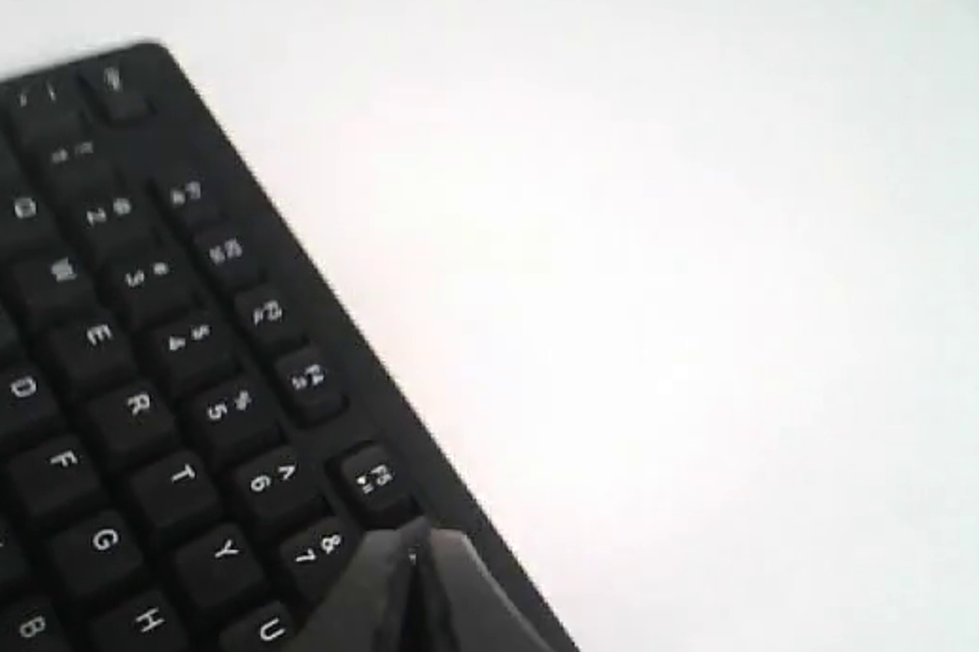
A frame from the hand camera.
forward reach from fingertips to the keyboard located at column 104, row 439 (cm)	7.8
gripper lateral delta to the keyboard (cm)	left by 6.2
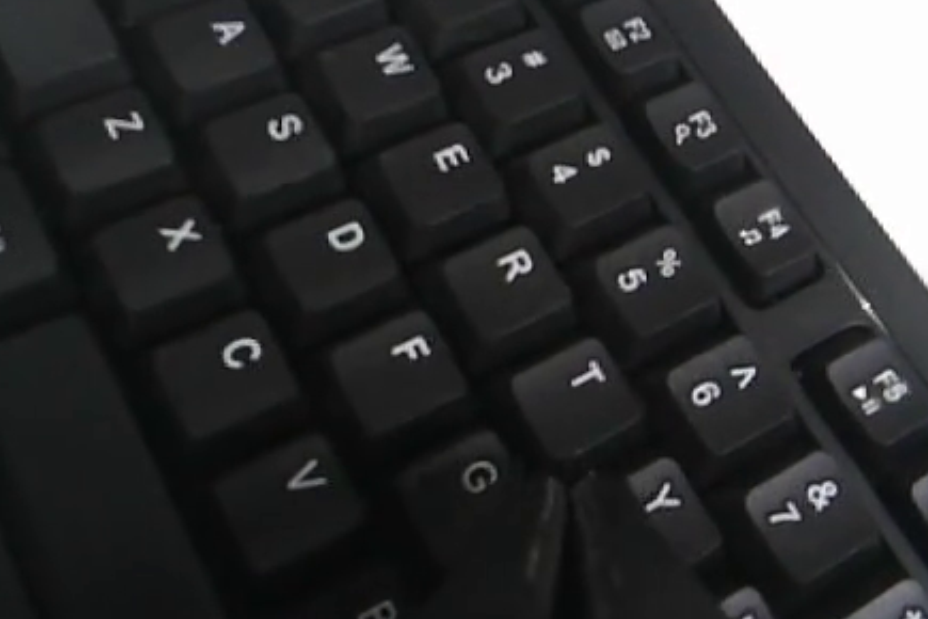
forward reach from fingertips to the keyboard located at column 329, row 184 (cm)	4.4
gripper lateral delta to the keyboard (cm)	left by 3.2
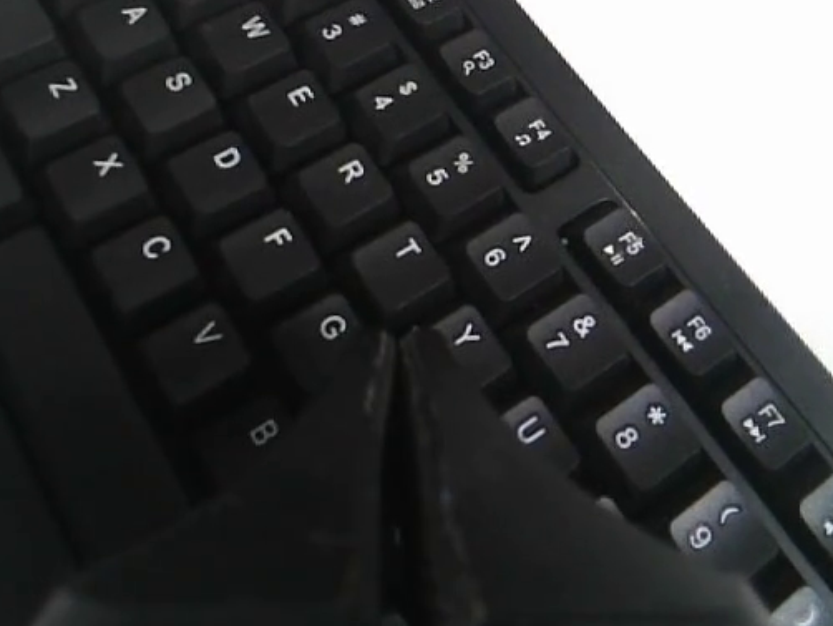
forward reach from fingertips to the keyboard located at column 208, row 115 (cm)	5.2
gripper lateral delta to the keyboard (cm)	left by 3.5
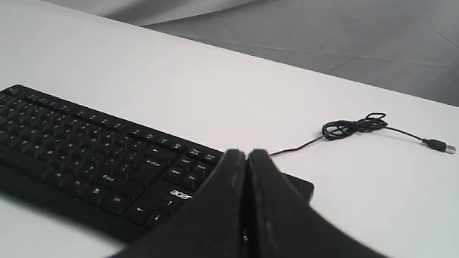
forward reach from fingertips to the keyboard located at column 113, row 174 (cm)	22.9
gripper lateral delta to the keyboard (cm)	left by 12.9
